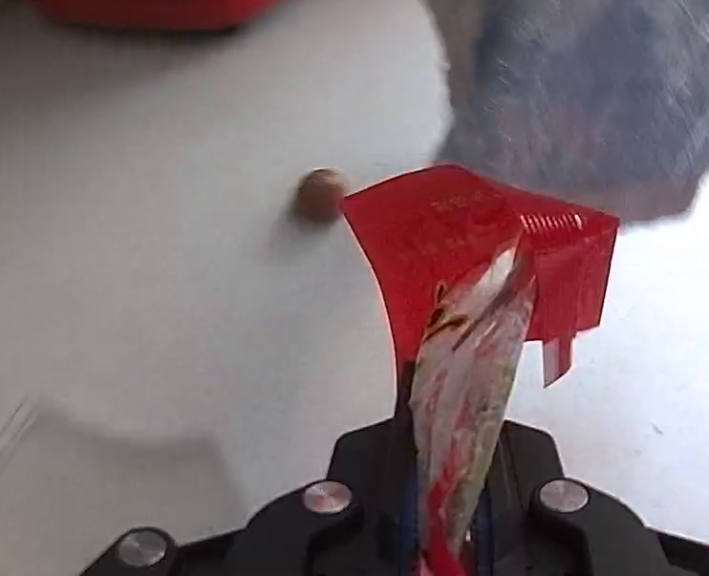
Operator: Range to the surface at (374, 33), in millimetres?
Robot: 305 millimetres
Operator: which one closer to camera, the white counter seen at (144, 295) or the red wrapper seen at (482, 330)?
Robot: the red wrapper
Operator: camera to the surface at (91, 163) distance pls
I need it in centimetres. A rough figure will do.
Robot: 28 centimetres
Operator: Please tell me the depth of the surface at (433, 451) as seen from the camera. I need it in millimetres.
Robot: 93 millimetres
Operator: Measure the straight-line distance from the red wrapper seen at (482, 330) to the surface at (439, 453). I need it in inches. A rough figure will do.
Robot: 1 inch
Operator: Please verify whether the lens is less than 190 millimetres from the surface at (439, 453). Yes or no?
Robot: yes
